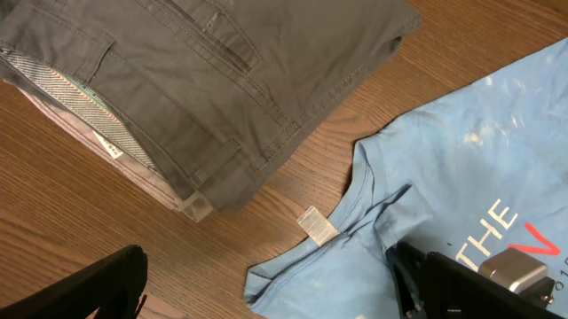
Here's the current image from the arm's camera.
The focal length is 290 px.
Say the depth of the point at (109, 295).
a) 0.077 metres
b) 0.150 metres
a
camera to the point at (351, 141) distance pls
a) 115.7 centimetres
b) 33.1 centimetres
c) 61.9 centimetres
b
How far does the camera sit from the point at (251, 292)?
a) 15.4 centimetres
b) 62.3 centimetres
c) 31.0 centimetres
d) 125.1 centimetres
c
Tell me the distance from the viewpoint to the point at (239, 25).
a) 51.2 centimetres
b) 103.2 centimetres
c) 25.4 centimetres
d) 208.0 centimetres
c
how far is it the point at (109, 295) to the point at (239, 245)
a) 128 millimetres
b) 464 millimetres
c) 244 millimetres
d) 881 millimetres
c
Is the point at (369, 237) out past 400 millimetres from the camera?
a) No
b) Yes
a
